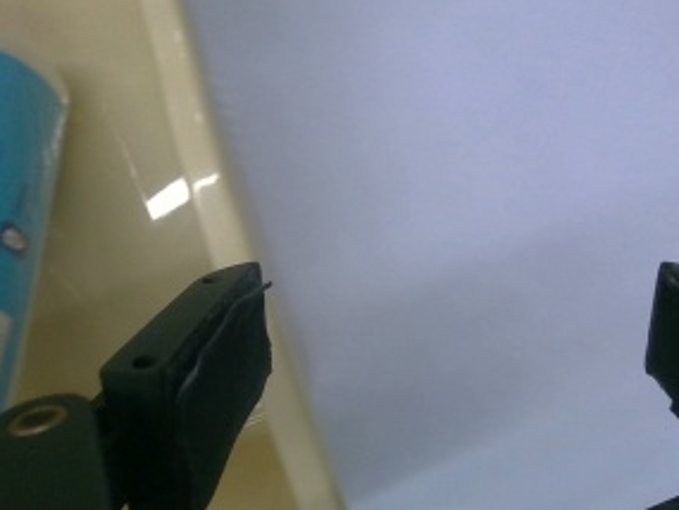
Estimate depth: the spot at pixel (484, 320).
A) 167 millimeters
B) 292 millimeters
B)
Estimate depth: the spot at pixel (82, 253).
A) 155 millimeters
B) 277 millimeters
B)
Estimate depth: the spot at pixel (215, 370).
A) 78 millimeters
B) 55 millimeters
A)
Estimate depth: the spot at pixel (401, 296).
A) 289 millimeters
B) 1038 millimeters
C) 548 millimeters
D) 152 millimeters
A)
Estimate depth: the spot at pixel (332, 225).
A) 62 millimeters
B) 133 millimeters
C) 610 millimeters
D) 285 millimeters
D)
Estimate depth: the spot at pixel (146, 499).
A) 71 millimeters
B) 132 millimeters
A)
